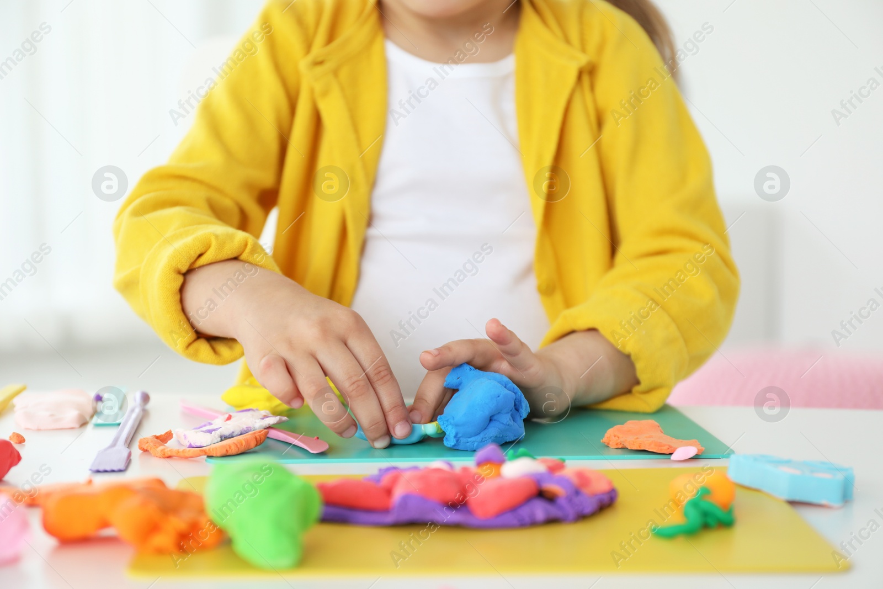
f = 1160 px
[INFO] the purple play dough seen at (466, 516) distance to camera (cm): 51.1
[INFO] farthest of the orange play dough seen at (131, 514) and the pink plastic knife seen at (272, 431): pink plastic knife
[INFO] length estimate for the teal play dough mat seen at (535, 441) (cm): 29.1
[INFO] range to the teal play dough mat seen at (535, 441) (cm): 66.6
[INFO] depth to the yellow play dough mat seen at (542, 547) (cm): 49.3
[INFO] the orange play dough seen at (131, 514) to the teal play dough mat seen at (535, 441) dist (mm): 260
